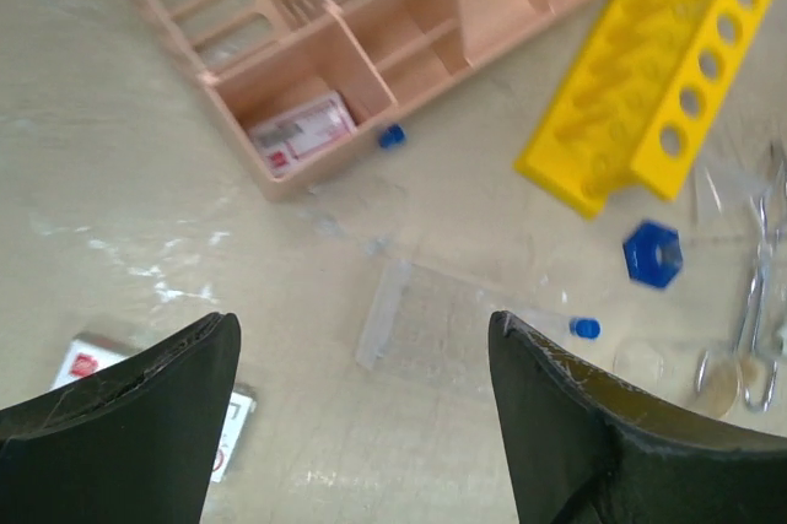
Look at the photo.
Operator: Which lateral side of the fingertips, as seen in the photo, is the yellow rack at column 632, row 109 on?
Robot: right
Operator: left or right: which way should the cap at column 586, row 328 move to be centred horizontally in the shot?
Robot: left
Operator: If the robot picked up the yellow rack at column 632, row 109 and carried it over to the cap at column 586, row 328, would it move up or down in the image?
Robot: down
